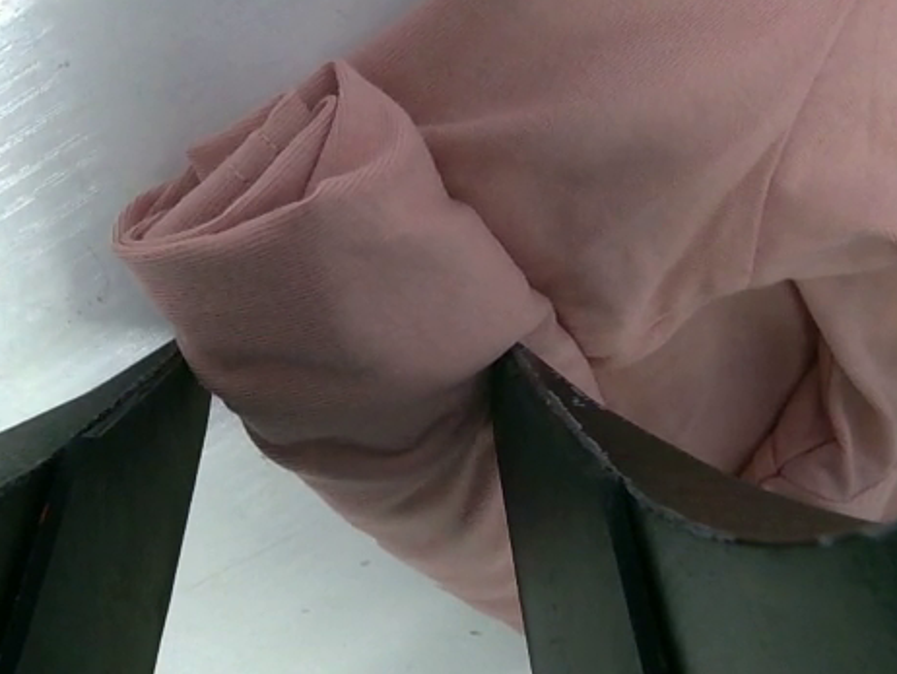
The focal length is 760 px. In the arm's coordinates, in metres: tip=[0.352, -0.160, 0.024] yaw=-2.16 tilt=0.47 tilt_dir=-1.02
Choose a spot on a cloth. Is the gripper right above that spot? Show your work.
Cloth: pixel (678, 150)
Going straight down, the gripper lands at: (349, 353)
Gap right in the image ≈ 0.065 m
Gap up in the image ≈ 0.038 m
Image right, in the arm's axes = (cos(yaw), sin(yaw)) = (cos(-2.16), sin(-2.16)) = (-0.556, -0.831)
Image up, in the arm's axes = (-sin(yaw), cos(yaw)) = (0.831, -0.556)
Move = gap right × image right + gap up × image up = 0.065 × (-0.556, -0.831) + 0.038 × (0.831, -0.556) = (-0.005, -0.075) m
Goal = tip + move = (0.352, -0.160) + (-0.005, -0.075) = (0.347, -0.235) m
Distance to move = √((-0.005)² + (-0.075)²) = 0.075 m
Lined up (within 0.02 m)? 0.075 ≥ 0.02, so no
